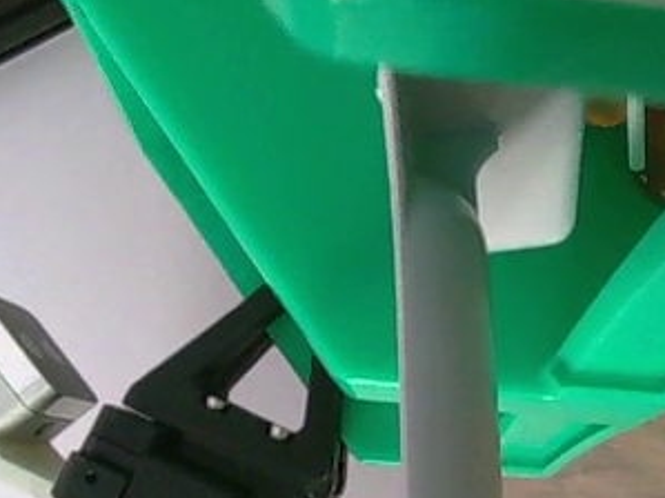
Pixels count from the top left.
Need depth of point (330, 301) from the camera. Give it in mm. 167
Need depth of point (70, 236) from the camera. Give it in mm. 647
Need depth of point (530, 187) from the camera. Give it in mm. 124
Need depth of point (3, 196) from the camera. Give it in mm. 647
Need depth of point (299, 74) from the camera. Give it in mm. 180
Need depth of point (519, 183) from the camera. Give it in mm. 123
